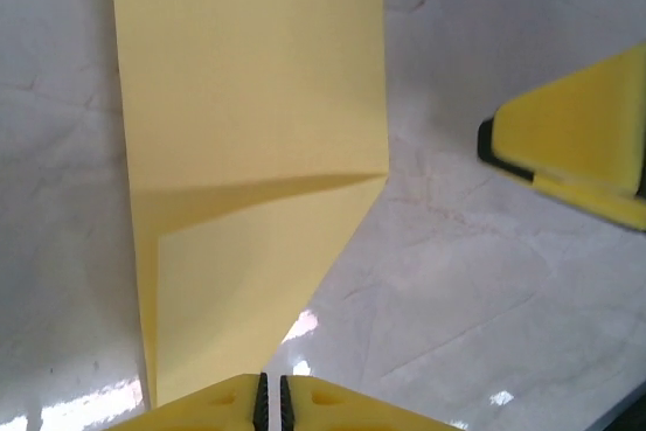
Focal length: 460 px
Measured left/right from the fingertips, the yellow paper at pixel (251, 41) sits 0.7cm left.
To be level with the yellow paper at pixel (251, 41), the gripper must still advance 9.5cm.
